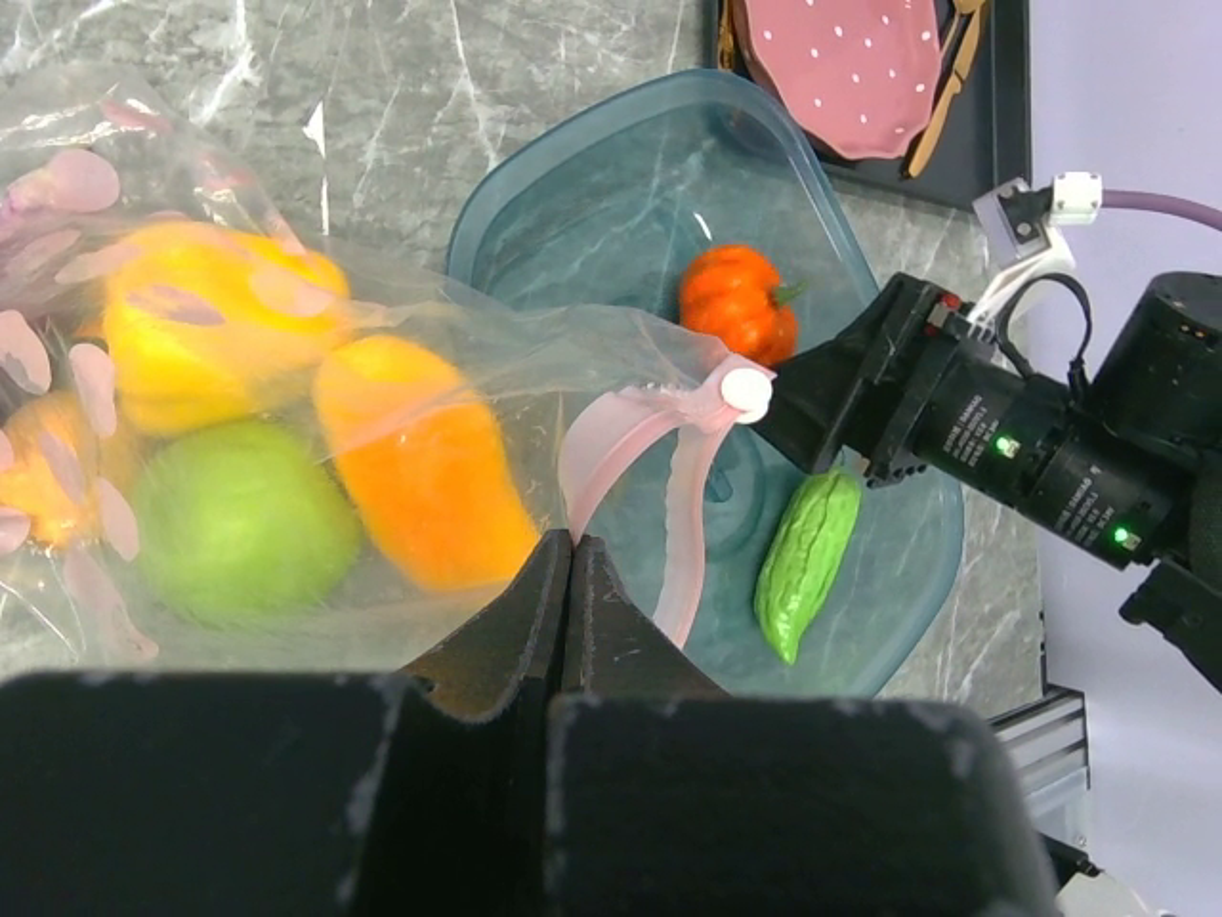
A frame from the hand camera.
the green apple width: 7.4 cm
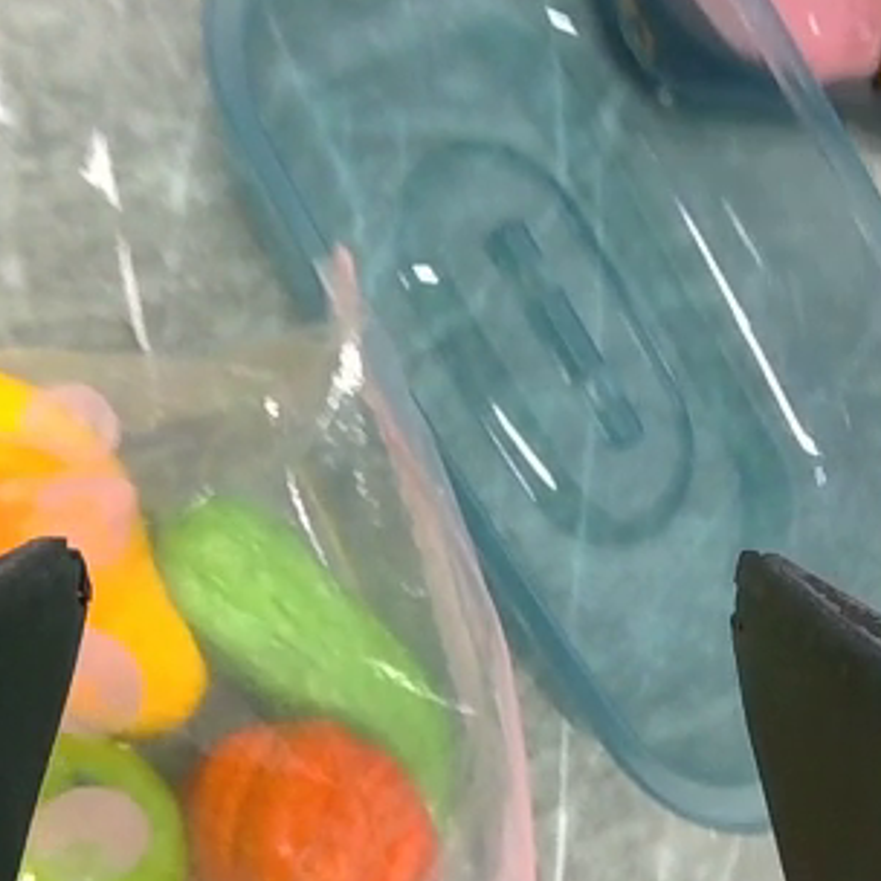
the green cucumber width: 4.0 cm
